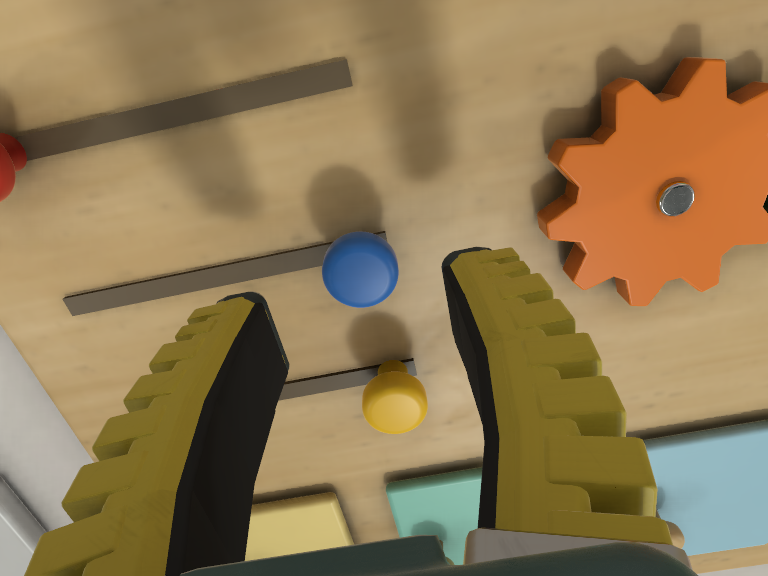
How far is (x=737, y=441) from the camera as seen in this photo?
0.227 meters

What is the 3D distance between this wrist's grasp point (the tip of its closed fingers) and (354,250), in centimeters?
2.8

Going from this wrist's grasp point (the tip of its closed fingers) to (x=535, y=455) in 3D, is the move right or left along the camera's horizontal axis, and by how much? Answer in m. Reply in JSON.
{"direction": "right", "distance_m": 0.028}

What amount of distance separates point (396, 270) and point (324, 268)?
2.4 cm

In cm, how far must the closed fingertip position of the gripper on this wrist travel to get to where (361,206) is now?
5.6

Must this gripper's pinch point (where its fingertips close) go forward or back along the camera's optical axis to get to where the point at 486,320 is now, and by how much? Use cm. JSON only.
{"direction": "back", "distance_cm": 3.8}

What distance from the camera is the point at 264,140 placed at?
0.550 feet

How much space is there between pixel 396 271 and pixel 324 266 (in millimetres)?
24

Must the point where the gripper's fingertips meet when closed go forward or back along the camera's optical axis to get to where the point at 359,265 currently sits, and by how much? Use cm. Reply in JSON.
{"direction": "forward", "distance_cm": 1.9}

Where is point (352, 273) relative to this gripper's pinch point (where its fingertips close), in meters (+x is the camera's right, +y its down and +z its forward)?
(-0.004, -0.015, 0.021)

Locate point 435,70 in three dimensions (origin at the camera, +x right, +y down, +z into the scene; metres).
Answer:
(0.017, -0.071, 0.159)

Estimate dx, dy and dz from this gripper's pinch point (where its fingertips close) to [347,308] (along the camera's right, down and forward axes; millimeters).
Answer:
(-8, -2, 59)

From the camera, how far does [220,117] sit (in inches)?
6.45

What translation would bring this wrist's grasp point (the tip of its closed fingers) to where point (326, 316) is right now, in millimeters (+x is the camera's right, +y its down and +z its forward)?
(-17, 2, 61)

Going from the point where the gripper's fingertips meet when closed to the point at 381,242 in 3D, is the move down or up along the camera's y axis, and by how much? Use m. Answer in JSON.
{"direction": "up", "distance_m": 0.025}

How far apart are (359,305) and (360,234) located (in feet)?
0.080

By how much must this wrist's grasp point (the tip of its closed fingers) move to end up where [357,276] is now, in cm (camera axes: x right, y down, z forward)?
(-0.2, -1.4, 2.1)

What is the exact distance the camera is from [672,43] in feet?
0.514

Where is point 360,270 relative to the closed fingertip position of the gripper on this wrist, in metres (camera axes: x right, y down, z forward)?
(-0.001, -0.016, 0.020)

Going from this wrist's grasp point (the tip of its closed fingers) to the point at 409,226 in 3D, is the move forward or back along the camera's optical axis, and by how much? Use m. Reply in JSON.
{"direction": "forward", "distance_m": 0.043}
